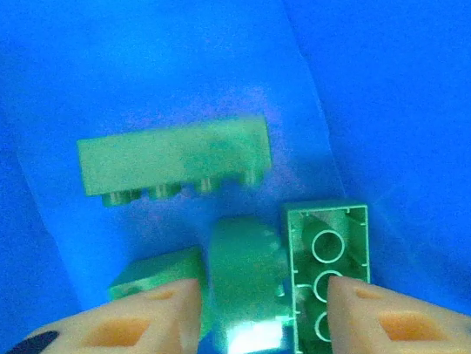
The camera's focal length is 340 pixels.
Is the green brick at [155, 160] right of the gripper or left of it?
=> Left.
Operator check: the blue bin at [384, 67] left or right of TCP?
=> Right.
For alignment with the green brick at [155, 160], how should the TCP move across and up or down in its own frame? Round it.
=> Left 3 cm; up 3 cm.
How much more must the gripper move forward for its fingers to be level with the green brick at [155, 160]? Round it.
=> 3 cm.
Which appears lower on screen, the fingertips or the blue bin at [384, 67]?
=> The fingertips.
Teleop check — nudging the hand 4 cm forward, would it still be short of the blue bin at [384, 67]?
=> No.
